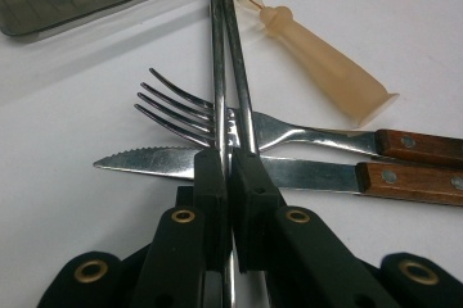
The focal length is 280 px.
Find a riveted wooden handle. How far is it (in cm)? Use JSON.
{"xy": [423, 184], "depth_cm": 10.8}
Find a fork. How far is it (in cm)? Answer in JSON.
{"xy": [383, 144], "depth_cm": 11.9}
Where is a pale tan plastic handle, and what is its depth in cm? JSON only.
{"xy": [356, 93], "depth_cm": 12.3}
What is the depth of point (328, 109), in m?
0.137
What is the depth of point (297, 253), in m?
0.059
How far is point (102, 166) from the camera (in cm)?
11.5
